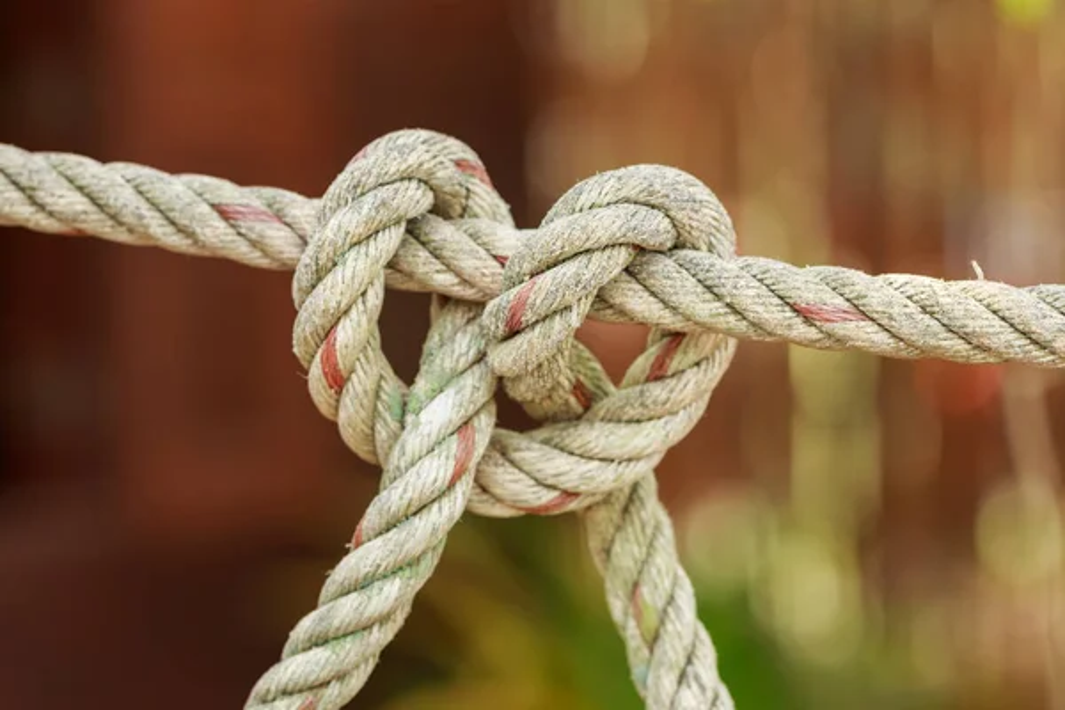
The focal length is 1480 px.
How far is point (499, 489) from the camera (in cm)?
28.4
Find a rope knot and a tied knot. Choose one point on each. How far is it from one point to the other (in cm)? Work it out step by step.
Rope knot: pixel (361, 272), depth ≈ 26.9 cm
Tied knot: pixel (570, 371), depth ≈ 28.4 cm
Offset in the image plane ≈ 4.2 cm
Depth offset = 28.4 − 26.9 = 1.5 cm
Total distance = √(offset in the image plane² + depth offset²) = √(4.2² + 1.5²) = 4.5 cm
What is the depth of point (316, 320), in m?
0.27
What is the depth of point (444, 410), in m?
0.27
